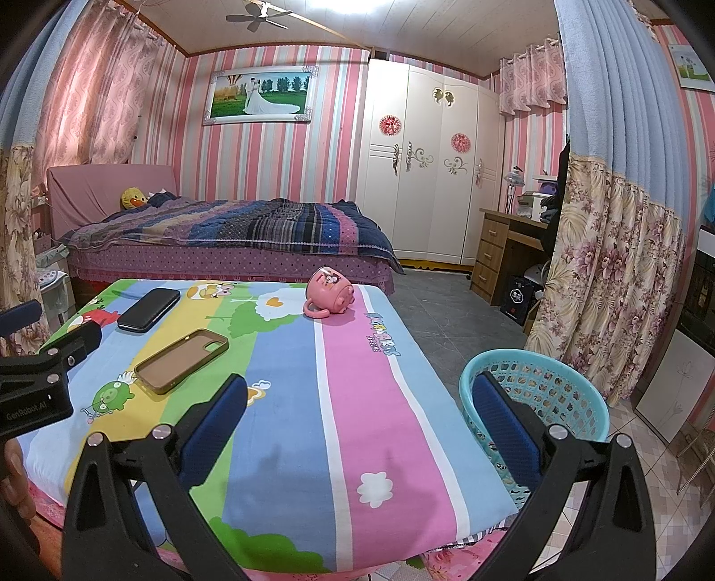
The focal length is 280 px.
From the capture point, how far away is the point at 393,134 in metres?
2.298

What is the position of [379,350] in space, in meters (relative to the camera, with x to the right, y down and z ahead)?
(0.032, 0.087, 0.415)

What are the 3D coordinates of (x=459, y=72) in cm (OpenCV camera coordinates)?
(130.6, -286.4, 253.5)

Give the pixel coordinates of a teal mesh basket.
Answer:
(536,355)

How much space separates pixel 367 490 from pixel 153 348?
365mm

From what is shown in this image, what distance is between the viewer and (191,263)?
3.808 feet

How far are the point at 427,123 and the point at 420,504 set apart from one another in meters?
2.873

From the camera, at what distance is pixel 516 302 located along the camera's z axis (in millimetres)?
1782

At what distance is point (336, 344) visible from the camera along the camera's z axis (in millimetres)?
422

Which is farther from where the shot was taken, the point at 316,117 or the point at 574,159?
the point at 316,117

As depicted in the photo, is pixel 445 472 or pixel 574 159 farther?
pixel 574 159

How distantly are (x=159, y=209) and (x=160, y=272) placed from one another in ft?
4.161

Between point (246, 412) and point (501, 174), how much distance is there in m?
3.193

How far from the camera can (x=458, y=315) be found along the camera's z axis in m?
1.799

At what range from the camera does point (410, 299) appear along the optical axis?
1.971m

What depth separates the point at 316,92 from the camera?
2521 millimetres

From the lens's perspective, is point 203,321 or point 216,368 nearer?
point 216,368

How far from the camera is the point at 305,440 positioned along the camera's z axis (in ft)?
0.817
